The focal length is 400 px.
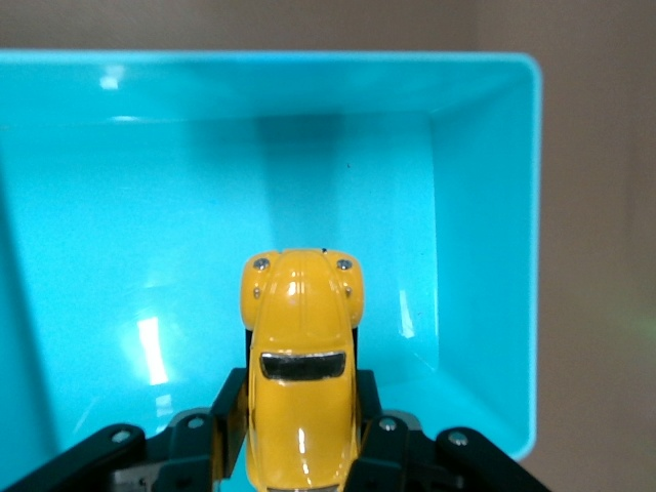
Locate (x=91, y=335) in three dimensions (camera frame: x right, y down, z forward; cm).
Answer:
(-15.7, 5.8, 25.9)

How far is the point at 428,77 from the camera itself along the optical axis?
0.763ft

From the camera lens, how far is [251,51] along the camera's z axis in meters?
0.259

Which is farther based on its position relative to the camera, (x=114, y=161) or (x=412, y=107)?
(x=412, y=107)

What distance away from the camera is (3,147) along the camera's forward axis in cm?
23.0

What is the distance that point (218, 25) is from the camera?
0.252 meters

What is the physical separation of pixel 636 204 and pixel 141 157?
0.418m

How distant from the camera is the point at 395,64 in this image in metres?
0.208

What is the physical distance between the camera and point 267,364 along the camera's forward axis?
0.131 metres

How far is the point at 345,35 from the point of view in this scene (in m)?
0.273

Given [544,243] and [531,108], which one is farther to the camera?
[544,243]

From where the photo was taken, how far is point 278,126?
0.271 meters

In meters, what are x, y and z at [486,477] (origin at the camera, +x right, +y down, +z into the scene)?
(0.037, 0.054, 0.093)

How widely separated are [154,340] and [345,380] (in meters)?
0.187

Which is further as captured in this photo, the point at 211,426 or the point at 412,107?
the point at 412,107

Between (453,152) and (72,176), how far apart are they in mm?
257

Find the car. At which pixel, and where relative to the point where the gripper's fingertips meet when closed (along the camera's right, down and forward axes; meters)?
[299, 370], offset (0.001, -0.020, -0.034)

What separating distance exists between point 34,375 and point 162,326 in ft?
0.252
